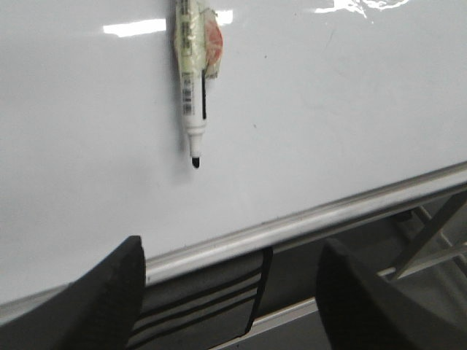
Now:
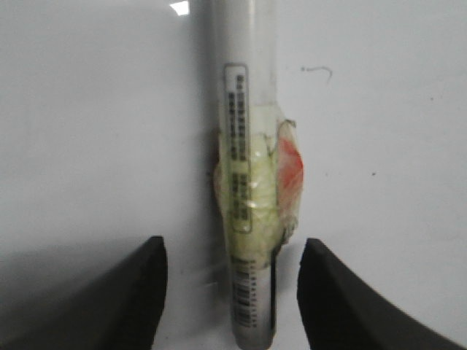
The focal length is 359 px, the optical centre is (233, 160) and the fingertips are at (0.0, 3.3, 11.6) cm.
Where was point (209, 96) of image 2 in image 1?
out of view
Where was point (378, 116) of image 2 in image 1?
[265, 20]
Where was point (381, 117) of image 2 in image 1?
[267, 21]
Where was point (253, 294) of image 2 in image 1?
[192, 93]
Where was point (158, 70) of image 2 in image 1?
out of view
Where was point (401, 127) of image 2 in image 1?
[279, 29]
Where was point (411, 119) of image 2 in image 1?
[284, 25]
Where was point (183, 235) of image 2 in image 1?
[157, 79]
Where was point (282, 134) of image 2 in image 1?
[208, 14]
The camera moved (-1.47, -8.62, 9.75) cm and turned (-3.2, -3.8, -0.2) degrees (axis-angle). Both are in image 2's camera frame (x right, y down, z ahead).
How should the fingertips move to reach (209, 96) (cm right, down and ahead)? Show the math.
In image 1: out of view, so can't triangulate
Estimated depth ≈ 10.4 cm
Right of the camera = (x − centre x) × depth / focal length = (209 − 233) × 10.4 / 359 = -0.7 cm
Down from the camera = (y − centre y) × depth / focal length = (96 − 160) × 10.4 / 359 = -1.9 cm
Offset = (right, down, depth) − fingertips = (-0.7, -1.9, 10.4) − (0.0, 3.3, 11.6) = (-0.7, -5.2, -1.2) cm
If I closed now, would that point be between the fingertips? no
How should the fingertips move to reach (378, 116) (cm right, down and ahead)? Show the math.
In image 1: (265, 20)
Lens distortion: small
Corrected for the turn = (265, 20) rotated by (3.2, 3.8, 0.2) degrees = (291, -5)
Disparity in y = -5 − 116 = -121 px
Pixels from centre = -5 − 160 = -165 px
Depth = (focal length × move down − pixels from centre × move ahead) / disparity = (359 × (-8.62) − (-165) × 9.75) / (-121) = (-3094.58 − (-1608.75)) / (-121) = -1485.83 / (-121) = 12.3 cm
Right of the camera = (x − centre x) × depth / focal length = (378 − 233) × 12.3 / 359 = 5.0 cm
Down from the camera = (y − centre y) × depth / focal length = (116 − 160) × 12.3 / 359 = -1.5 cm
Offset = (right, down, depth) − fingertips = (5.0, -1.5, 12.3) − (0.0, 3.3, 11.6) = (5.0, -4.8, 0.7) cm
If I closed now, would that point be between the fingertips? no
